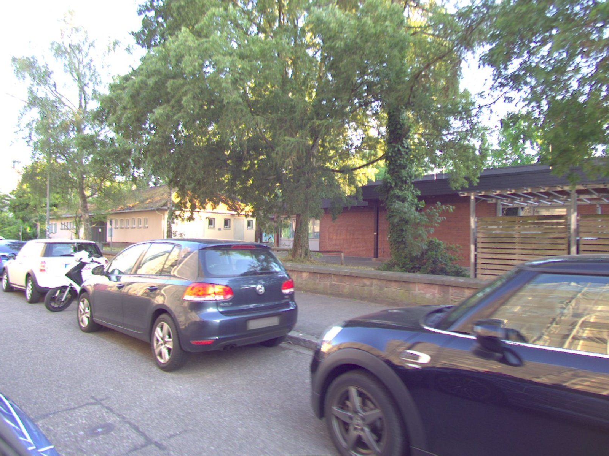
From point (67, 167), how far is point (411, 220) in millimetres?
20066

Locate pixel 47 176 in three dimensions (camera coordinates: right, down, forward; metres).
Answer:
(-14.39, -2.83, 21.76)

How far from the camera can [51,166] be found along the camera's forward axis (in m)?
21.6

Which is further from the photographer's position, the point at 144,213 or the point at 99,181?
the point at 144,213

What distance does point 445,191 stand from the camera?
16.6 meters

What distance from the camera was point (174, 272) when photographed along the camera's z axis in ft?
14.4

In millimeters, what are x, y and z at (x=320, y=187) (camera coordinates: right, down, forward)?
(451, -1061, 10322)

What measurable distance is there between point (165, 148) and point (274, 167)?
18.1 ft

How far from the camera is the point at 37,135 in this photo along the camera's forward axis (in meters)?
22.9

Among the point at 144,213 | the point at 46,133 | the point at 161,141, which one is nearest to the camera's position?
the point at 161,141

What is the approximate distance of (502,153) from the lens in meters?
8.64

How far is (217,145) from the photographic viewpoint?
37.0 ft

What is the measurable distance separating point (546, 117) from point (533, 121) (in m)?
0.16

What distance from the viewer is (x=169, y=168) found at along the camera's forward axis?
1239 centimetres

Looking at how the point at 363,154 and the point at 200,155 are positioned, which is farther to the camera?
the point at 363,154

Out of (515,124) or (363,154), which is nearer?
(515,124)

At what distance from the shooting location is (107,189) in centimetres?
2666

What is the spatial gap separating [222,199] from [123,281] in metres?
7.15

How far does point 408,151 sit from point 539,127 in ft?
20.2

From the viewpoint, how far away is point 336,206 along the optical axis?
19.9 m

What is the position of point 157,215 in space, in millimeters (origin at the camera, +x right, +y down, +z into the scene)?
(-11744, -1006, 30696)

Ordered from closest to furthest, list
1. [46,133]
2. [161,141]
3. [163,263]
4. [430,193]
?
[163,263], [161,141], [430,193], [46,133]

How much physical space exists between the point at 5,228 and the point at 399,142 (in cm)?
5687
